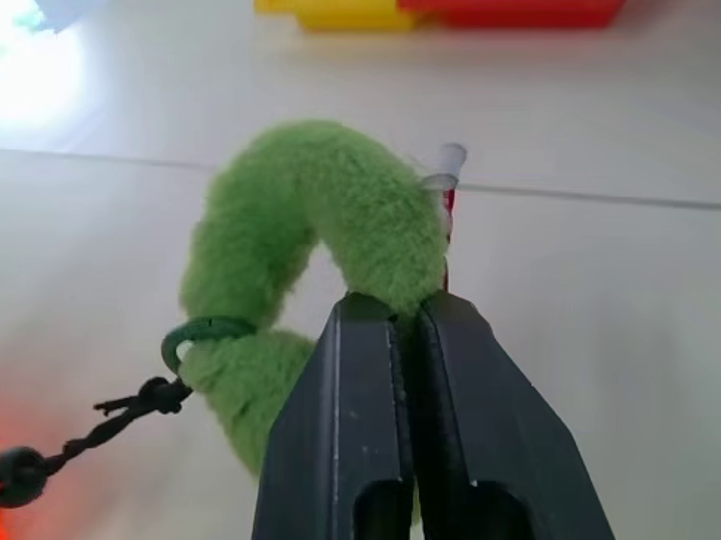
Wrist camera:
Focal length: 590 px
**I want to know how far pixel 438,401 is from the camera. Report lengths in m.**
0.069 m

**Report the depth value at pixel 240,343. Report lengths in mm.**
107 mm

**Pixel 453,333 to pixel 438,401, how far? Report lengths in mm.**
13 mm

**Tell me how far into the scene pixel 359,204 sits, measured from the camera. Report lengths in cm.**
9.6 cm

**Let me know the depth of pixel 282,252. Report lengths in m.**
0.113 m

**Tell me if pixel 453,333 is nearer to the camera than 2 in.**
no

